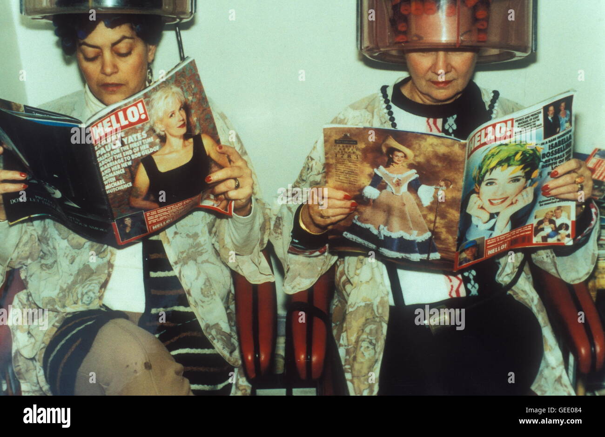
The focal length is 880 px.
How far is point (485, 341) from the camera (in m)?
1.620
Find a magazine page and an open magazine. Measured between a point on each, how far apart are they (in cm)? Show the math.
Magazine page: at (159, 154), depth ≈ 155.5 cm
Open magazine: at (453, 187), depth ≈ 150.8 cm
Difference across the image ≈ 51.6 cm
Depth difference = 155.5 − 150.8 = 4.7 cm
Straight-line distance = √(difference across the image² + depth difference²) = √(51.6² + 4.7²) = 51.8 cm
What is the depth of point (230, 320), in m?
1.666
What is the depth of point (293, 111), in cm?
169.3
